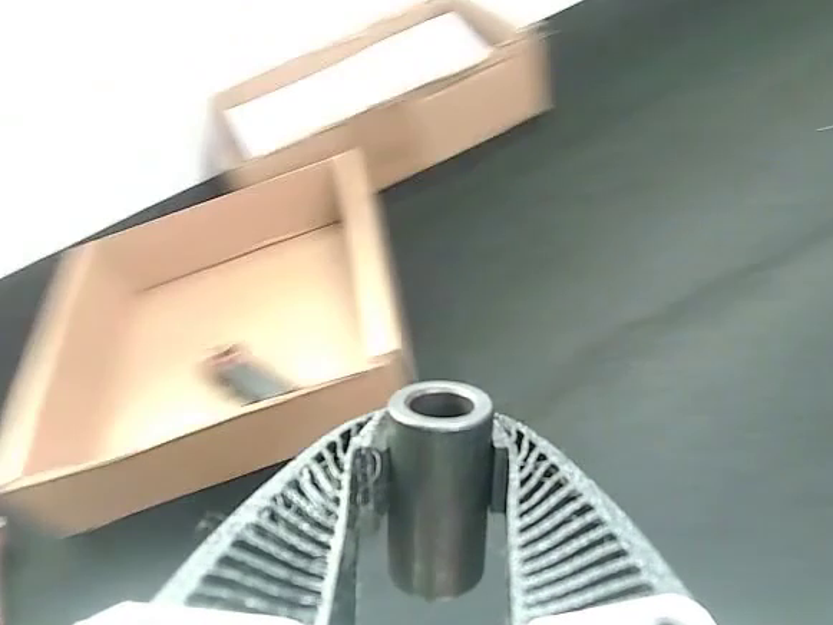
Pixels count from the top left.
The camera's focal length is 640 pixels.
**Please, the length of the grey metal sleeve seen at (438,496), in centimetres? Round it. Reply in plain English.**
The longest side of the grey metal sleeve seen at (438,496) is approximately 4 centimetres.

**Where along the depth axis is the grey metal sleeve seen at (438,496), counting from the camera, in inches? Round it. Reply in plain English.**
The camera sees the grey metal sleeve seen at (438,496) at a depth of 5 inches.

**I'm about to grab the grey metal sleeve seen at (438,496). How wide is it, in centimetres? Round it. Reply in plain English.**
The true width of the grey metal sleeve seen at (438,496) is 2 centimetres.

